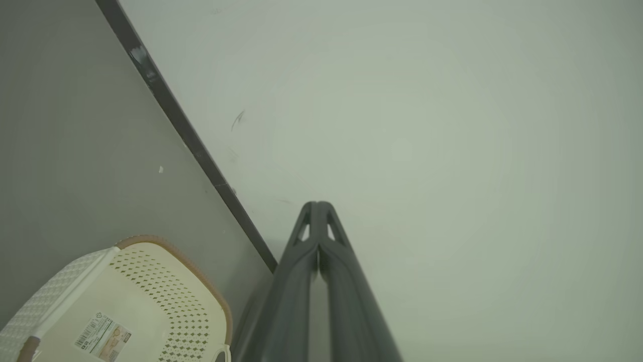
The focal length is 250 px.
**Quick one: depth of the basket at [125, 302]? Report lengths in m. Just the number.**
0.407

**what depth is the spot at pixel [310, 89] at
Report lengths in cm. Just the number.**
49.9

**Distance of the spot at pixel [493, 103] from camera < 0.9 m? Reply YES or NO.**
YES

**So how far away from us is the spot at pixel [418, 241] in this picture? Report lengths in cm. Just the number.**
68.9

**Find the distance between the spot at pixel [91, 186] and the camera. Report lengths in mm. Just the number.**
396

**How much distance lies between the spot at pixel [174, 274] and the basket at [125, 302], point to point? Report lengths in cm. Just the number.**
11.4

